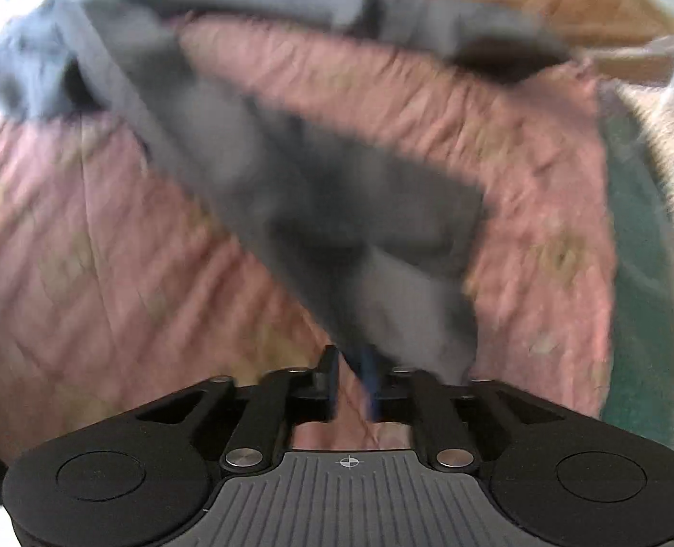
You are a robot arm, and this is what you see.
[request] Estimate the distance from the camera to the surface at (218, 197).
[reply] 233 mm
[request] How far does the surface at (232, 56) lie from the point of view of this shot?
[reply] 312 mm
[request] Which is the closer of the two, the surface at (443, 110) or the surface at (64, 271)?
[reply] the surface at (64, 271)
